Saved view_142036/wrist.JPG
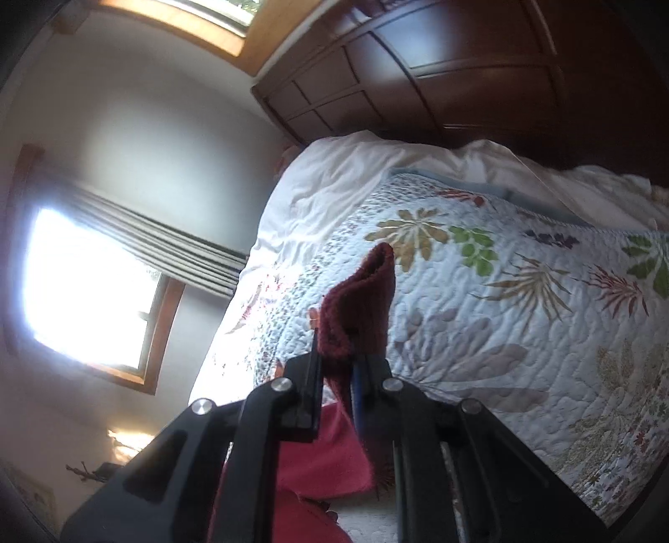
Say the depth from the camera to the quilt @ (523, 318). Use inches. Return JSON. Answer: {"estimate_in": 7}
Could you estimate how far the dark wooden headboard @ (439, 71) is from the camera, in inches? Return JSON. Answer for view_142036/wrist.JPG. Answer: {"estimate_in": 15}
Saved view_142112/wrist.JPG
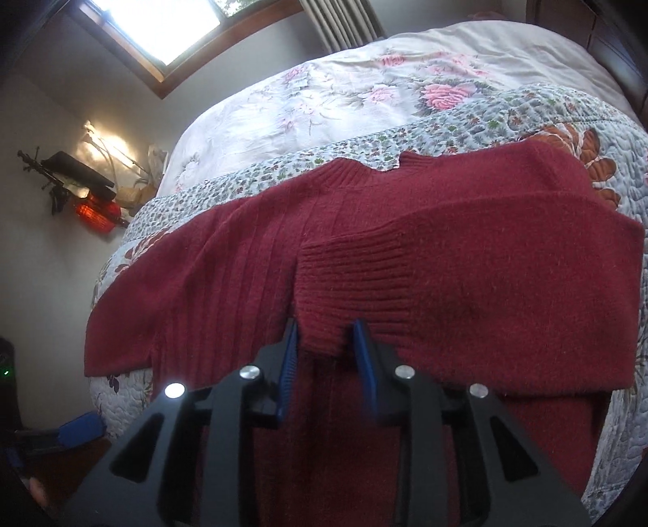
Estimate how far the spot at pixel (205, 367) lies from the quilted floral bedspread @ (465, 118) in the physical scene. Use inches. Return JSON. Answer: {"estimate_in": 16}
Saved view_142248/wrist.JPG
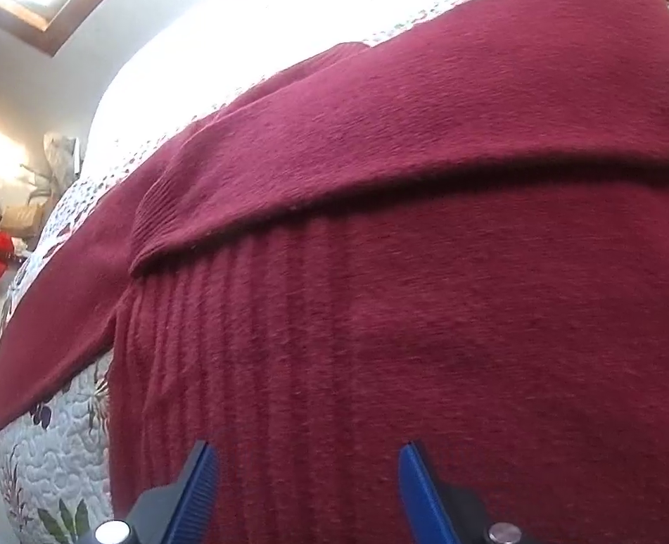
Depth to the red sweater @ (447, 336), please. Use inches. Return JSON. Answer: {"estimate_in": 7}
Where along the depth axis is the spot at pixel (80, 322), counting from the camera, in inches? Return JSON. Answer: {"estimate_in": 15}
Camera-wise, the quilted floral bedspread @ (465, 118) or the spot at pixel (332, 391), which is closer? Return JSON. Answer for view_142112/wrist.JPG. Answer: {"estimate": "spot at pixel (332, 391)"}
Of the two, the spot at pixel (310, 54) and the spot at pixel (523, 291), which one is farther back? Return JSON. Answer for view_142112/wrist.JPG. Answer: {"estimate": "spot at pixel (310, 54)"}
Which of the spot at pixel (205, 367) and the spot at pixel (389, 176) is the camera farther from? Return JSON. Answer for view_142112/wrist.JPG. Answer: {"estimate": "spot at pixel (389, 176)"}
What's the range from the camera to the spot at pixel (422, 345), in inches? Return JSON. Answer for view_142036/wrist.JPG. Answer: {"estimate_in": 10}
